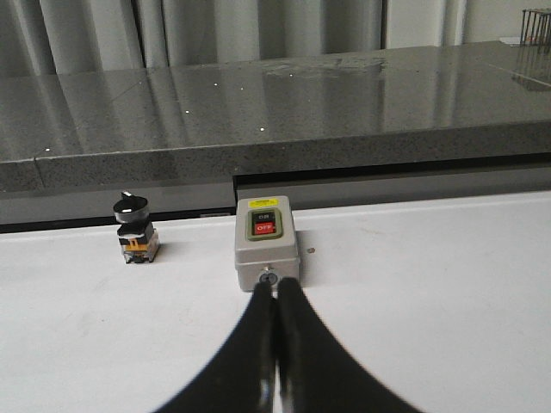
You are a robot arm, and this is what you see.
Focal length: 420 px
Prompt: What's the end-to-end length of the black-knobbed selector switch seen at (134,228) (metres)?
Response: The overall length of the black-knobbed selector switch seen at (134,228) works out to 0.074 m.

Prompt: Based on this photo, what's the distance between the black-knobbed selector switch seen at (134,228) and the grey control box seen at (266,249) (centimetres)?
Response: The segment joining the black-knobbed selector switch seen at (134,228) and the grey control box seen at (266,249) has a length of 14.7 cm.

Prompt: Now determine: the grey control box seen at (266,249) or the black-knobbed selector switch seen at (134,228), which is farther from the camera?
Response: Given the grey control box seen at (266,249) and the black-knobbed selector switch seen at (134,228), the farther one from the lens is the black-knobbed selector switch.

